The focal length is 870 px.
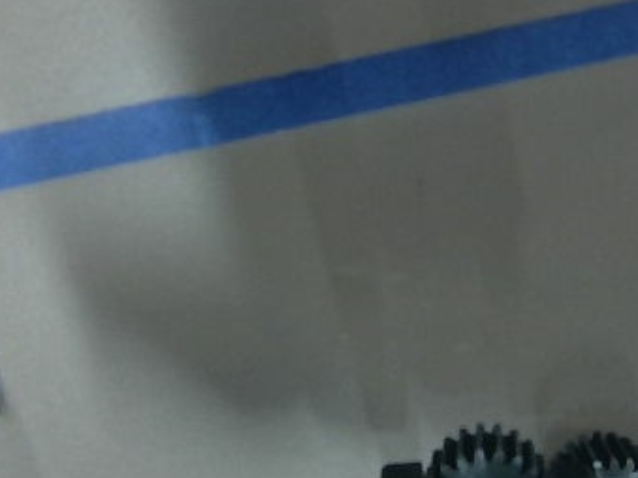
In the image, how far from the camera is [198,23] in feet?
0.503

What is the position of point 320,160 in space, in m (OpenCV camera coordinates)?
(0.000, -0.014, 0.160)

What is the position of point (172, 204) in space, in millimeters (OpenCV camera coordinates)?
(-26, -6, 162)

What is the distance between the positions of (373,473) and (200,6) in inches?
3.77

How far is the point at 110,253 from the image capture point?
16.5cm

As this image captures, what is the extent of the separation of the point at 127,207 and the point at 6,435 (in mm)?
51

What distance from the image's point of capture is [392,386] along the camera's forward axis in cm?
17.2

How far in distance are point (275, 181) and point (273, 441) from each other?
0.052 m

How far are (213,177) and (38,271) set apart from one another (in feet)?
0.119

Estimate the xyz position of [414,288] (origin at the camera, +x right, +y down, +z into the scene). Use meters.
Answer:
(0.018, 0.010, 0.166)

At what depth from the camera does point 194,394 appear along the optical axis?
0.173 meters

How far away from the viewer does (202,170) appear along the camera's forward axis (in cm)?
16.1

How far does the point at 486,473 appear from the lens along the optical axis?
143mm

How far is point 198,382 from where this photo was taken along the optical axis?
6.77 inches

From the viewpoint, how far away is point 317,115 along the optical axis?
0.157 metres

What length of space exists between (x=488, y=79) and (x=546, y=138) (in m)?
0.016

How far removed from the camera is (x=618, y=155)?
159mm

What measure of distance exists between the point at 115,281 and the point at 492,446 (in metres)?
0.074
